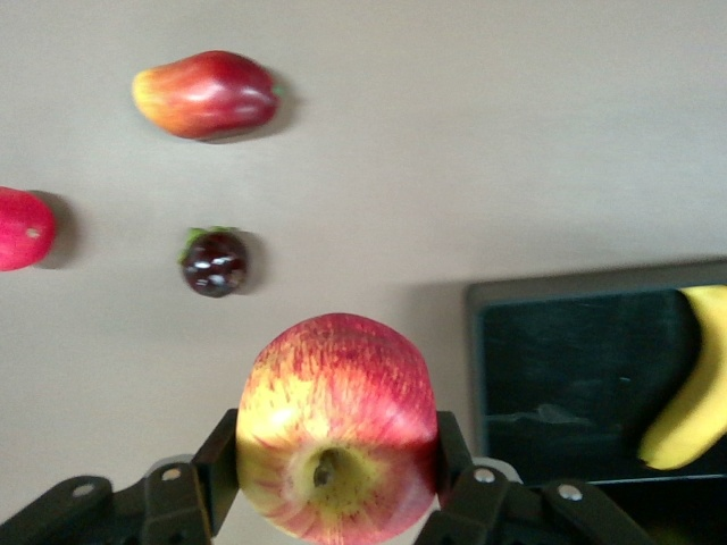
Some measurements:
> Camera distance of the apple at pixel (335, 397)? (Unit: centimetres)
13.1
> How far away from the viewer does point (521, 429) sit? (Unit: centimetres)
44.5
> Measured from the camera, is point (70, 386) farther than point (627, 22)? Write 1 for yes and 0 for no.
1
> Please determine whether point (248, 343) is closer to the camera than point (540, 92). Write 1 for yes and 0 for no.
0
> the depth at the box at pixel (568, 386)? (Unit: centimetres)
43.3
> How much distance separates the camera from point (141, 36)? (Unit: centimetres)
38.9
